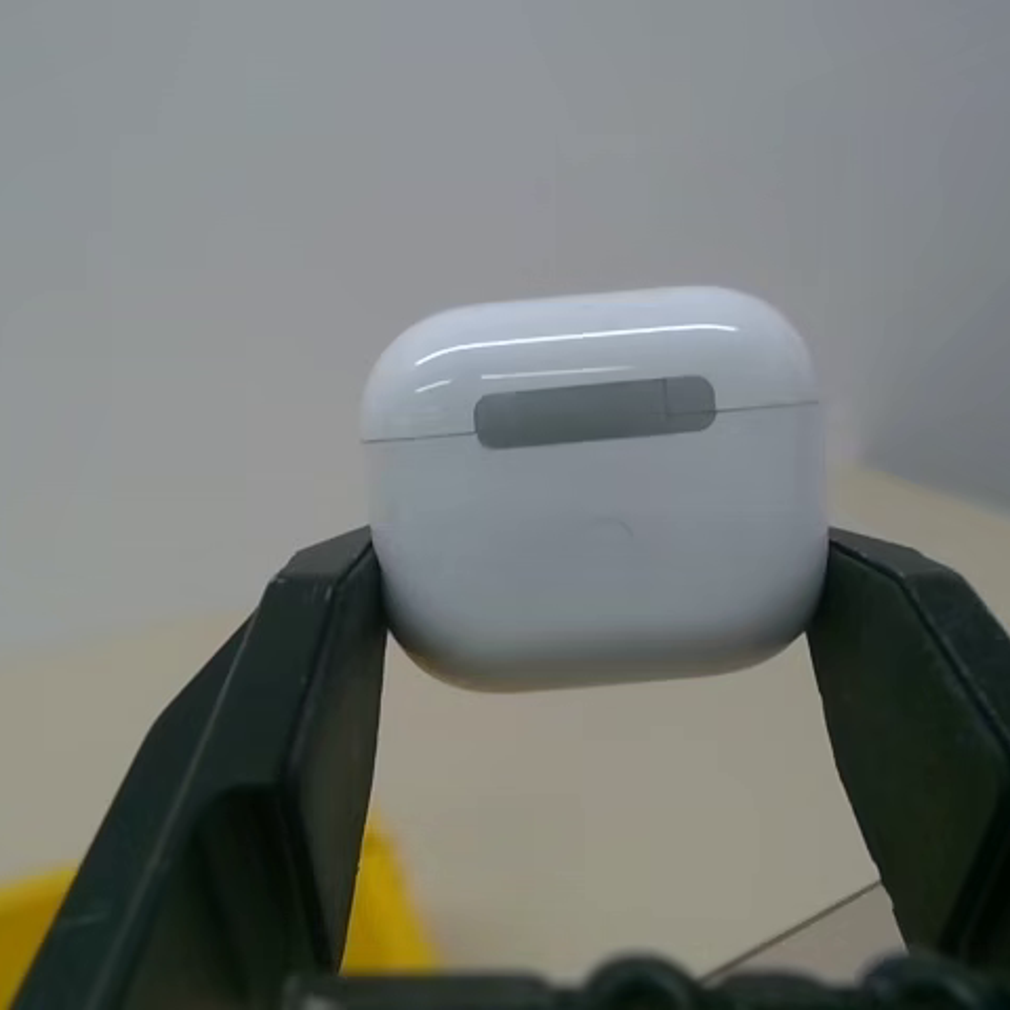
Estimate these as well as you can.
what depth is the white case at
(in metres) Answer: 0.085 meters
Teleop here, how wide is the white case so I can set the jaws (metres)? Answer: 0.048 meters
